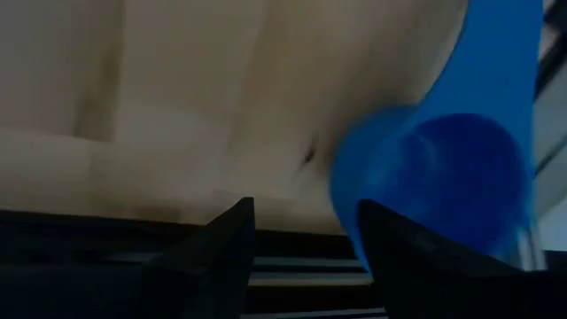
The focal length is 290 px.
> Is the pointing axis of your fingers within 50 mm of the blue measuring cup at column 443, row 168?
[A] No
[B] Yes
[A] No
